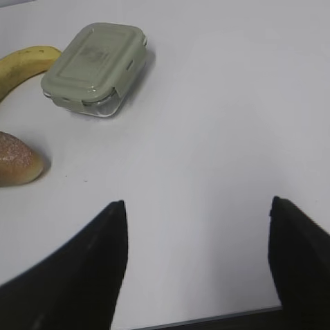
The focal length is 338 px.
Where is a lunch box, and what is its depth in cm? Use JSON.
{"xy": [95, 67], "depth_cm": 42.9}
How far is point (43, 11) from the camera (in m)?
0.628
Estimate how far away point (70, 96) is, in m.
0.412
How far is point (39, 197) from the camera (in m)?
0.402
